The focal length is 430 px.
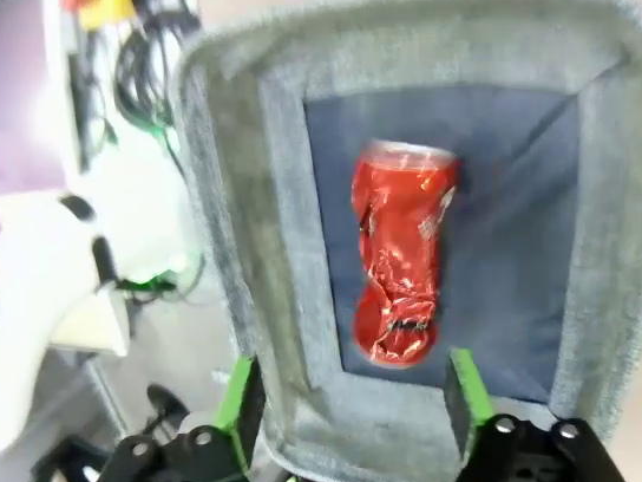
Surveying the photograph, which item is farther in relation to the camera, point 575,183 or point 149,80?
point 149,80

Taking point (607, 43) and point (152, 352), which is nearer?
point (607, 43)

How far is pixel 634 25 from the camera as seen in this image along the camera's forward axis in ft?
0.353

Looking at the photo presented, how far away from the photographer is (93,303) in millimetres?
650

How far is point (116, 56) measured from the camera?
1.598ft

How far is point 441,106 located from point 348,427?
0.773ft

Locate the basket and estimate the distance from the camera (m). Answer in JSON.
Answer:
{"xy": [237, 215], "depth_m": 0.250}

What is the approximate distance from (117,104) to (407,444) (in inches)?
20.16

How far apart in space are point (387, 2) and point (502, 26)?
0.233 ft

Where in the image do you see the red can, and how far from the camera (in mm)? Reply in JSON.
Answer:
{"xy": [403, 252], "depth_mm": 228}

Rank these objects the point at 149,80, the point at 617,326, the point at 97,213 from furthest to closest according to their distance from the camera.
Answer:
1. the point at 149,80
2. the point at 97,213
3. the point at 617,326

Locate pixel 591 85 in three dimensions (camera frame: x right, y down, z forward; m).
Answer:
(0.133, -0.079, 0.174)

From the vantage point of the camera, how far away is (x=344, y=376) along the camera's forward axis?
1.072 ft

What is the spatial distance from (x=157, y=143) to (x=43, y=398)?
112.57 inches

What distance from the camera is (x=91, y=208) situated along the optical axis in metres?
0.411

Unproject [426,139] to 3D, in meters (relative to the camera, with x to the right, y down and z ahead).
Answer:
(0.059, -0.057, 0.234)

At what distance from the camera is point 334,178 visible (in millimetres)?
271

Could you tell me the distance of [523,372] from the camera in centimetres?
25.7

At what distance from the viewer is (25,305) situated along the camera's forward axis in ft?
1.082
